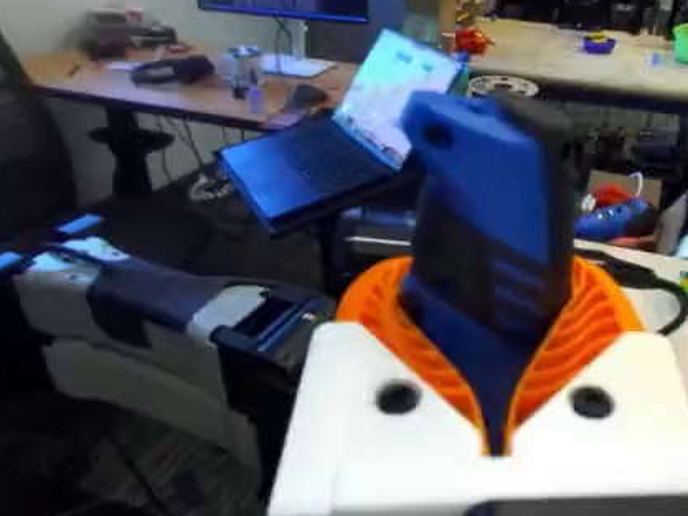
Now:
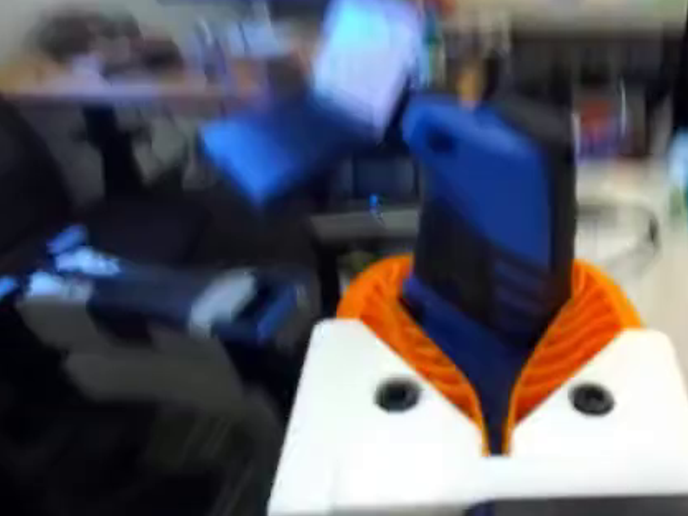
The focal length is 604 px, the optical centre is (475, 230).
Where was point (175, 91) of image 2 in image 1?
[200, 106]
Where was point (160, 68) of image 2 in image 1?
[190, 83]
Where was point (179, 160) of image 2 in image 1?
[188, 181]
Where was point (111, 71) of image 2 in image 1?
[141, 78]
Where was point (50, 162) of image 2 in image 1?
[64, 155]
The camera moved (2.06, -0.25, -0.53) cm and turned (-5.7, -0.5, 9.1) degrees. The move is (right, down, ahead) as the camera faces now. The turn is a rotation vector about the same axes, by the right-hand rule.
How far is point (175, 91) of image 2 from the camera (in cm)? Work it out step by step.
Match in image 1: (200, 106)
Lens distortion: small
Corrected for the turn = (200, 106) rotated by (5.7, 0.5, -9.1) degrees = (179, 89)
Shift in x = 179 - 175 = 4 px, too small to triangulate
Depth by eye ≈ 162.7 cm
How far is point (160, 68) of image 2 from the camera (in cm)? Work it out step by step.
Match in image 1: (190, 83)
Lens distortion: small
Corrected for the turn = (190, 83) rotated by (5.7, 0.5, -9.1) degrees = (164, 67)
Shift in x = 164 - 160 = 4 px, too small to triangulate
Depth by eye ≈ 179.7 cm
